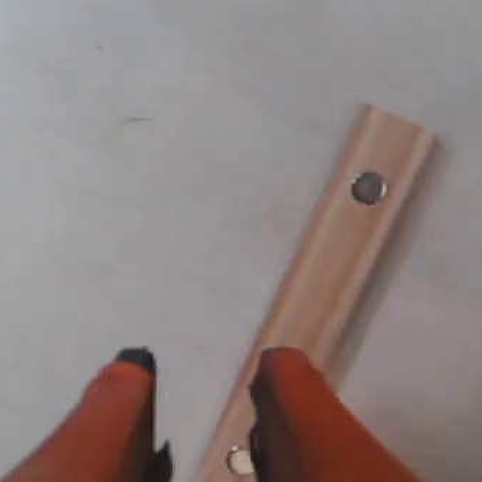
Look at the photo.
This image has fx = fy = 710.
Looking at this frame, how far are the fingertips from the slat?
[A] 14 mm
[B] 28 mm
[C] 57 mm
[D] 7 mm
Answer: C
